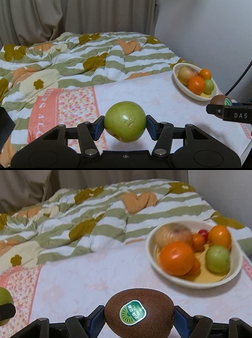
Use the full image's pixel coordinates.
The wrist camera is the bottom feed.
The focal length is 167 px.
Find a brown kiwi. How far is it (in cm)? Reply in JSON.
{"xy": [139, 319], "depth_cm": 11.5}
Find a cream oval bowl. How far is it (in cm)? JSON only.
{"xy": [236, 270], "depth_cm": 26.2}
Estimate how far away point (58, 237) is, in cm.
73.2
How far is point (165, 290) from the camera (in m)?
0.291
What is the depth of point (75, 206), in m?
0.984
